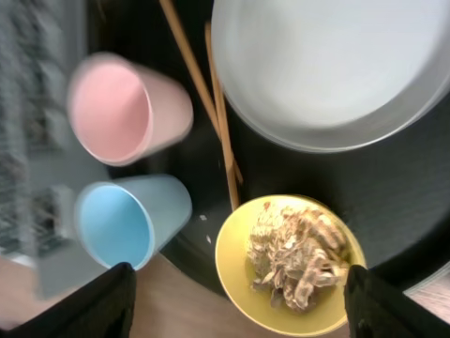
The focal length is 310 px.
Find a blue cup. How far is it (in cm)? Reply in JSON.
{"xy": [131, 210], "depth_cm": 28.6}
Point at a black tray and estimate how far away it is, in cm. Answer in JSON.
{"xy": [419, 189], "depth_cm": 23.8}
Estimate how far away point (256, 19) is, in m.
0.258
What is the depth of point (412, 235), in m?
0.246
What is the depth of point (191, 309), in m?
0.344
